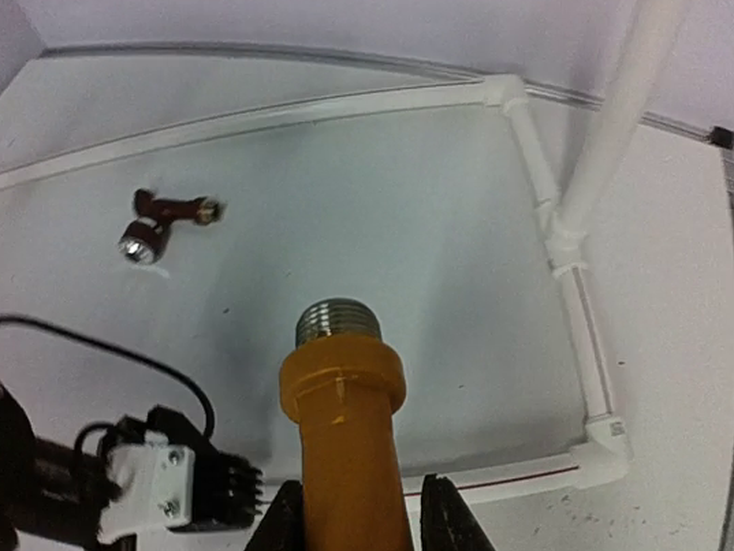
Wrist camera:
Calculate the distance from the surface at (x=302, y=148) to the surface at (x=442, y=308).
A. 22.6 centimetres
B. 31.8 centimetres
A. 22.6 centimetres
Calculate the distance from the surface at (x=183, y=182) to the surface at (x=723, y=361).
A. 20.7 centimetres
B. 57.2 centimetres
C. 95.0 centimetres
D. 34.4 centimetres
B. 57.2 centimetres
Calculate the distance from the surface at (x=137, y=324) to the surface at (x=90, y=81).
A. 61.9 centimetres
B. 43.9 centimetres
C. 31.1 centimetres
B. 43.9 centimetres
